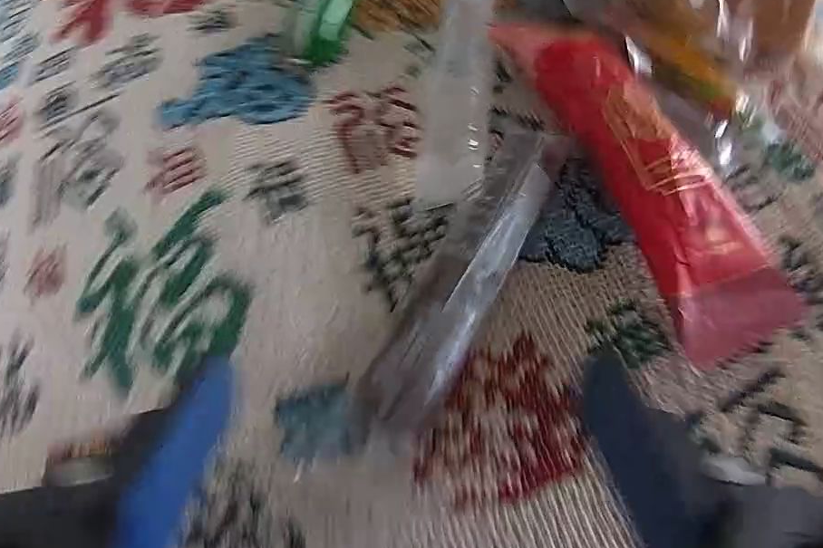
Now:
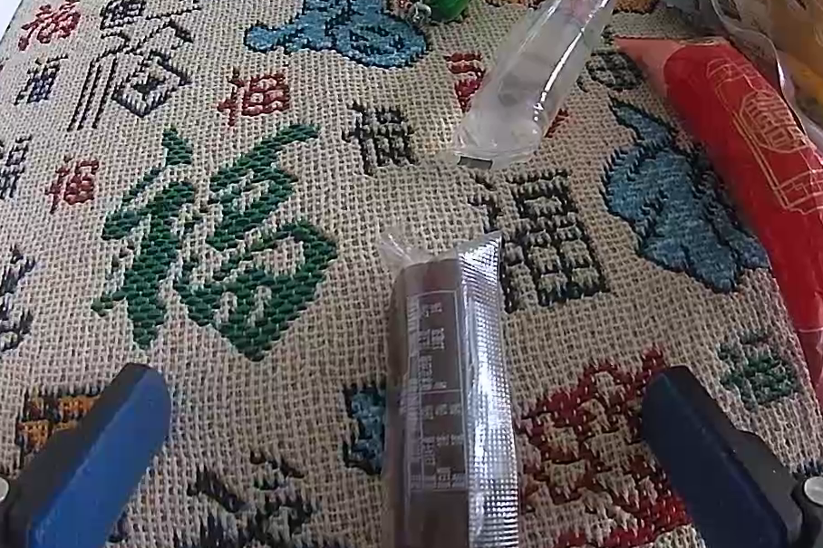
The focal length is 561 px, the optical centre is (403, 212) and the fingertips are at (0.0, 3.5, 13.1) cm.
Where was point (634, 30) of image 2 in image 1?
[505, 26]
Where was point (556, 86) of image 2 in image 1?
[429, 110]
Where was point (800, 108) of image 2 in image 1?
[662, 84]
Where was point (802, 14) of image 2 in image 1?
out of view
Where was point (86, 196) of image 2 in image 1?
[58, 283]
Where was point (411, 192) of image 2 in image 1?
[306, 233]
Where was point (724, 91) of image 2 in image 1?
[590, 84]
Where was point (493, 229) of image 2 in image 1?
[375, 253]
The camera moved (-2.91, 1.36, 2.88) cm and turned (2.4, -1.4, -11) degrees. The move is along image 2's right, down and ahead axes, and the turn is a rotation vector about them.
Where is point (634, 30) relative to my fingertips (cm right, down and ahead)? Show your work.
Same point in image 1: (505, 26)
Lens distortion: too large to triangulate
Depth ≈ 18.8 cm
Right of the camera ≈ 8.6 cm
Down from the camera ≈ -6.8 cm
From the fingertips = (right, down, depth) - fingertips = (8.6, -6.8, 18.8) - (0.0, 3.5, 13.1) = (8.6, -10.3, 5.7) cm
If I closed now, would that point be between the fingertips? no
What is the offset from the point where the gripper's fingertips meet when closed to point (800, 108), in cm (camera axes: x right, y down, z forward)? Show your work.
Same point in image 1: (662, 84)
Lens distortion: too large to triangulate
Depth ≈ 14.5 cm
Right of the camera ≈ 12.8 cm
Down from the camera ≈ -3.3 cm
From the fingertips = (right, down, depth) - fingertips = (12.8, -3.3, 14.5) - (0.0, 3.5, 13.1) = (12.8, -6.8, 1.4) cm
If I closed now, would that point be between the fingertips? no
